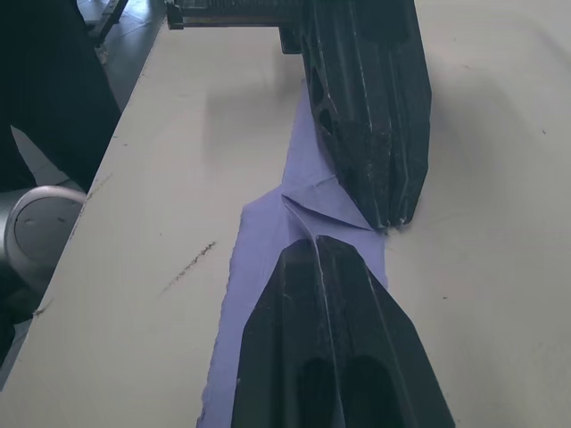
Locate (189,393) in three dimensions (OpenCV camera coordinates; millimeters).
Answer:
(-24, 46, 87)

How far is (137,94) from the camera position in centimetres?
15.7

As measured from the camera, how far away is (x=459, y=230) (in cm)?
10.8

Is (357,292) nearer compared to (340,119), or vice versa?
(357,292)

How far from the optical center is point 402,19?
0.323 ft

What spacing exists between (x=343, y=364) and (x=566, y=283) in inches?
3.17

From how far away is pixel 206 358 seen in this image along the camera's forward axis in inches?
3.62

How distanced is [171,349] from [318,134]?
89 mm

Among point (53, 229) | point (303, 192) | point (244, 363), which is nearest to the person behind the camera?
point (244, 363)

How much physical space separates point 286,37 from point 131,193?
0.080 m

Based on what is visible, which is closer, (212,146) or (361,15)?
(361,15)

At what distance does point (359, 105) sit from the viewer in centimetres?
9.7

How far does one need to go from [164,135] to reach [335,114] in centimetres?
7.5

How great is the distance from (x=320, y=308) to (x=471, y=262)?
60 millimetres

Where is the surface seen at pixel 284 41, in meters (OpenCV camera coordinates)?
(-0.001, -0.065, 0.132)

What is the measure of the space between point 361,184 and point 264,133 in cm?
5.2

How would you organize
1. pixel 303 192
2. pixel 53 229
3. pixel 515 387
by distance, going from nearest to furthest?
pixel 515 387, pixel 303 192, pixel 53 229

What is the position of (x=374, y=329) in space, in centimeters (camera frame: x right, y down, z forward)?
(1.6, 2.1, 6.3)

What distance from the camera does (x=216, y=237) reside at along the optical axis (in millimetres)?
112

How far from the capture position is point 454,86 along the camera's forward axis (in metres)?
0.152

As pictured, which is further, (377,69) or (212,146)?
(212,146)

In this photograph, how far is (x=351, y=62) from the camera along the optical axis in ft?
0.321

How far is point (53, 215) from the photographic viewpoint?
0.234m
